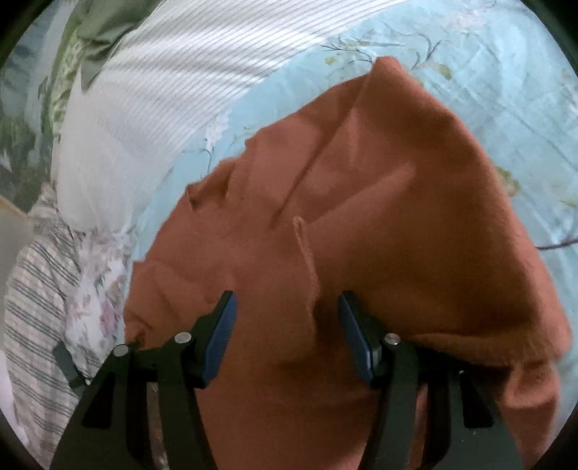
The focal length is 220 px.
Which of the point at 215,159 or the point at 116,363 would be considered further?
the point at 215,159

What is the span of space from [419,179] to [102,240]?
34.24 inches

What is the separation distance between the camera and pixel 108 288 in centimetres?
51.5

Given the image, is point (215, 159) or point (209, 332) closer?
point (209, 332)

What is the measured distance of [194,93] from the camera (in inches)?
11.71

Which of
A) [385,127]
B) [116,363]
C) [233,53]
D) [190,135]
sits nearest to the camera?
[116,363]

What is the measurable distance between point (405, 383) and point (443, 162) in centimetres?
10.8

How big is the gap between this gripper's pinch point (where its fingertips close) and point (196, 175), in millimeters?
227

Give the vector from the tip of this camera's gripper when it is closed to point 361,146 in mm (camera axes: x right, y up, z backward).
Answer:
(49, 99, -8)

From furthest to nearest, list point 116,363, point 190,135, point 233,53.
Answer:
1. point 190,135
2. point 233,53
3. point 116,363

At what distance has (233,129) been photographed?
10.12 inches

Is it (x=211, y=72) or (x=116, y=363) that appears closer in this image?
(x=116, y=363)

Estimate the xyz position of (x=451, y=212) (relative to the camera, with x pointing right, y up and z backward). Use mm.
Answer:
(80, 13, -87)

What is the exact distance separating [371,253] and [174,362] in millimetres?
101

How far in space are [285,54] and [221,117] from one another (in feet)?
0.466

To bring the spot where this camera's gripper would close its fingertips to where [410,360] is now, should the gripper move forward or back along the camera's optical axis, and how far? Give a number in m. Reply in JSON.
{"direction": "back", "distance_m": 0.071}

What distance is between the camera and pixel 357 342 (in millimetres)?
79

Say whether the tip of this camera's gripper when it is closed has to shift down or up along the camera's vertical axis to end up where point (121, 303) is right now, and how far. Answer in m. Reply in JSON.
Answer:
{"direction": "down", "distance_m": 0.123}

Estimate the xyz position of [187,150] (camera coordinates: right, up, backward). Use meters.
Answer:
(-0.174, 0.152, -0.336)

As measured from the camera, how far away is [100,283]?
0.502m

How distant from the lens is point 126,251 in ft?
1.611

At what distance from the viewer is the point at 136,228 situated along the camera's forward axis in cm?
45.4

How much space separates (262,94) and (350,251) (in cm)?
24.6

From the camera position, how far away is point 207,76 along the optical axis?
0.903 feet

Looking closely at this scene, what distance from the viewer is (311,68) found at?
0.206m

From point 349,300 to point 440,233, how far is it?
0.180ft

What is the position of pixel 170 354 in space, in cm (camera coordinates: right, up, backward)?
(-4.2, -4.2, -6.5)
